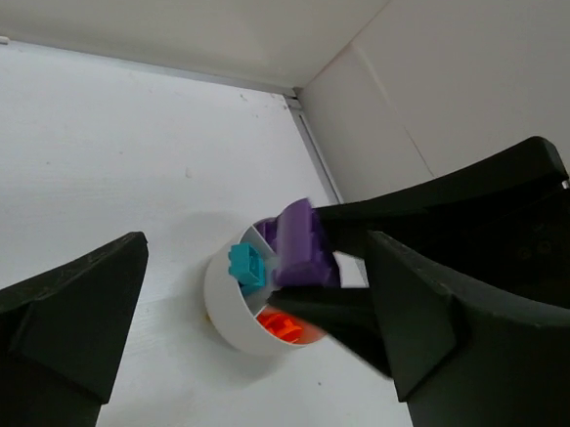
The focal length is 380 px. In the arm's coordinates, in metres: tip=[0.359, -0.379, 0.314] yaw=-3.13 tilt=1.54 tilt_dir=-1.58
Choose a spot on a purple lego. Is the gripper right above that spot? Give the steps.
Purple lego: pixel (307, 258)
Spot straight below the gripper: (74, 377)
Error right in the image ≈ 0.028 m
Error up in the image ≈ 0.001 m
Image right, in the arm's axes = (cos(yaw), sin(yaw)) = (cos(-3.13), sin(-3.13)) = (-1.000, -0.012)
Image up, in the arm's axes = (-sin(yaw), cos(yaw)) = (0.012, -1.000)
Move = error right * image right + error up * image up = 0.028 * (-1.000, -0.012) + 0.001 * (0.012, -1.000) = (-0.028, -0.001) m
Goal = tip + move = (0.359, -0.379) + (-0.028, -0.001) = (0.331, -0.380) m
Distance to move = sqrt((-0.028)^2 + (-0.001)^2) = 0.028 m
Lined up (within 0.02 m)? 0.028 >= 0.02, so no
